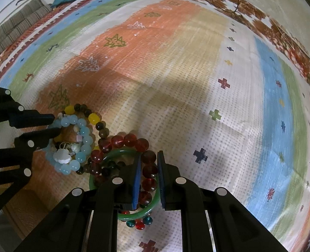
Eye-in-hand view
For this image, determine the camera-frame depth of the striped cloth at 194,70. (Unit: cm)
Roughly 17.1 centimetres from the viewpoint.
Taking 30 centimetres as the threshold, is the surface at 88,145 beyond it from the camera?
no
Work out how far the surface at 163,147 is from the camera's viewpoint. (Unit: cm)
13.2 centimetres, roughly.
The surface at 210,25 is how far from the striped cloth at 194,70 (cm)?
It comes to 19.0 centimetres.
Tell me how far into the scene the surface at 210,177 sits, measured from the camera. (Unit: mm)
The camera is 122 millimetres from the surface at 210,177.
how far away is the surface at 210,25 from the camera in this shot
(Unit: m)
I'd say 0.230 metres.
